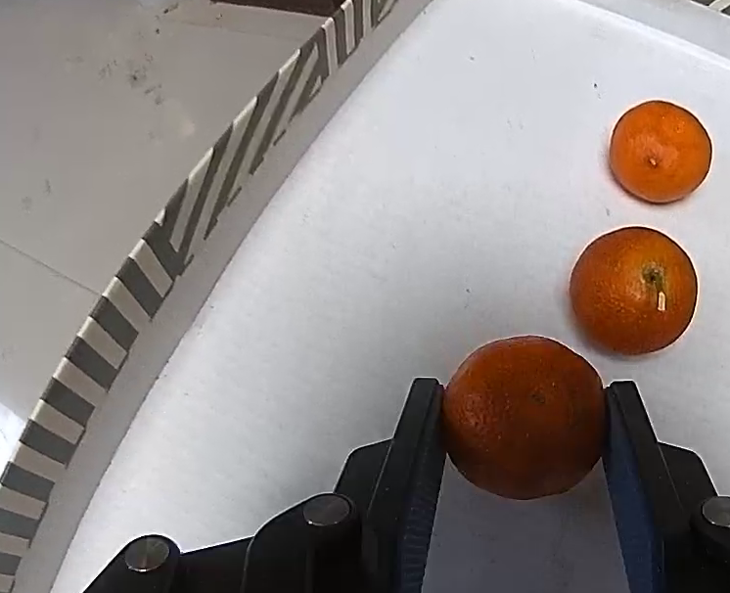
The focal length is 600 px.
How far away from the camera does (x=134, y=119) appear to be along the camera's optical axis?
1347 millimetres

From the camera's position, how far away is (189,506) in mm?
135

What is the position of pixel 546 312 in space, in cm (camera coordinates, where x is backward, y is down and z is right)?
(-15.1, 0.4, 4.7)

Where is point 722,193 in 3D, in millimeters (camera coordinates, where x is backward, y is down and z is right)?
(-165, -33, 112)

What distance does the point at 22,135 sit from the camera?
140.6 centimetres

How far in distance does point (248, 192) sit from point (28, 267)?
1249 millimetres

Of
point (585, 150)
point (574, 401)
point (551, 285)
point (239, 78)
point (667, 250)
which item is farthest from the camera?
point (239, 78)

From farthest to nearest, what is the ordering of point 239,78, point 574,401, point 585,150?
point 239,78, point 585,150, point 574,401

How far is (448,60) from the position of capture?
7.76 inches

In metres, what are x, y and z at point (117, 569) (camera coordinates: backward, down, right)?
(-0.074, 0.037, -0.037)

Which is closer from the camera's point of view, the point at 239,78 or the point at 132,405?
the point at 132,405

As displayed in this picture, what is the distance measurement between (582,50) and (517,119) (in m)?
0.048

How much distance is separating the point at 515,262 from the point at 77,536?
13.7cm

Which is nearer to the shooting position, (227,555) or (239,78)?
(227,555)

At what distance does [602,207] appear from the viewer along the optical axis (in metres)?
0.165

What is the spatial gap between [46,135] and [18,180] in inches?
5.67

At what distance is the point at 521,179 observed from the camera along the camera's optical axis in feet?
0.563

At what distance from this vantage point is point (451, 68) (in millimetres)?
195

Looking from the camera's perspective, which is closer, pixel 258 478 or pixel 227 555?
pixel 227 555

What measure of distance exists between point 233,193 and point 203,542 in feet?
0.278

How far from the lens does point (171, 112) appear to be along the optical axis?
4.389 ft

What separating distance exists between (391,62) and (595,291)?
0.114 metres

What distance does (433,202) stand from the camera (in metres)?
0.169
